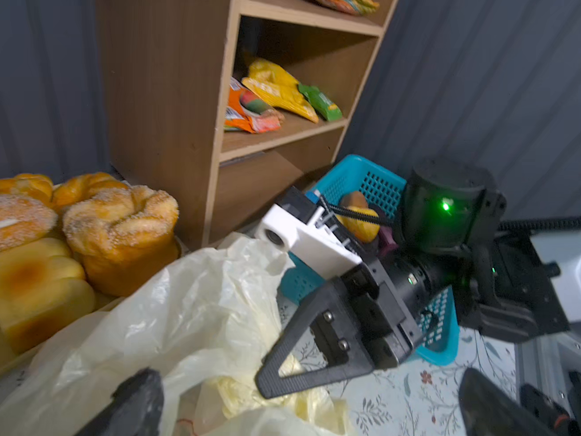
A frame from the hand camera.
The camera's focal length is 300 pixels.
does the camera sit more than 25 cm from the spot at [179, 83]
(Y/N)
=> Y.
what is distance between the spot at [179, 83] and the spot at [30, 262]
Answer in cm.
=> Best guess: 24.0 cm.
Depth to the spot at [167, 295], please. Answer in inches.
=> It's about 7.6 in away.
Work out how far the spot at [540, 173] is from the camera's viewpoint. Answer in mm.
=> Estimated at 502 mm.
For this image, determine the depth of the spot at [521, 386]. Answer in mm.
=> Maybe 448 mm.
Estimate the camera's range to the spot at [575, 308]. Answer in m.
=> It's roughly 0.219 m from the lens.
